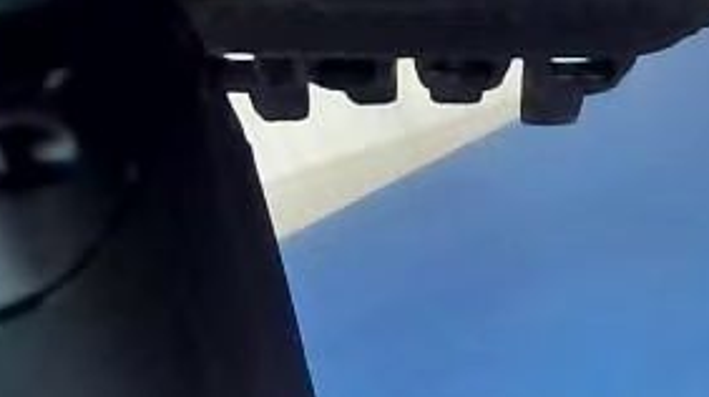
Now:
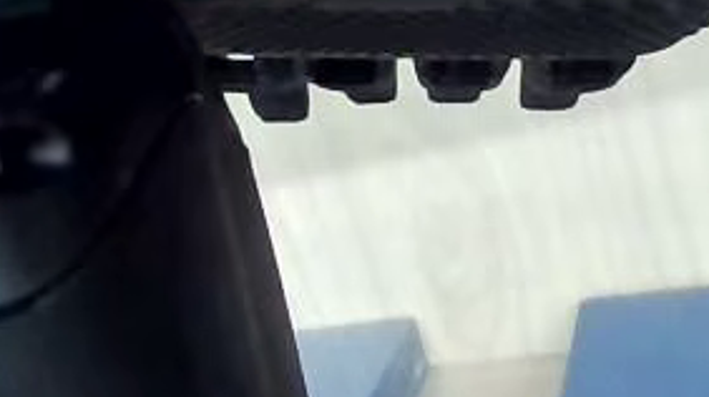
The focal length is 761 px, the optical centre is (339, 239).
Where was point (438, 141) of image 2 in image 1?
hidden
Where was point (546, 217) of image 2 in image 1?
hidden
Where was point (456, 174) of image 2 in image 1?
hidden
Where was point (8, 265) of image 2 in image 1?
on the gripper
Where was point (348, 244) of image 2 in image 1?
out of view
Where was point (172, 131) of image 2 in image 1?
on the gripper
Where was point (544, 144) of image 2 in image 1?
hidden
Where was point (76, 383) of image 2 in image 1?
on the gripper
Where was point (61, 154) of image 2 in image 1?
on the gripper
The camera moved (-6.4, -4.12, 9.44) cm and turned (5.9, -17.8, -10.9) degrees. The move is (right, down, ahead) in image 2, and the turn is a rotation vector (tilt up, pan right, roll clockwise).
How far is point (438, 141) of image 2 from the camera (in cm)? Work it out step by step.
Same point in image 1: hidden, so can't triangulate
Estimated depth ≈ 38.3 cm
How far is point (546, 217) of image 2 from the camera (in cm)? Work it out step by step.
Same point in image 1: hidden, so can't triangulate
Estimated depth ≈ 37.8 cm
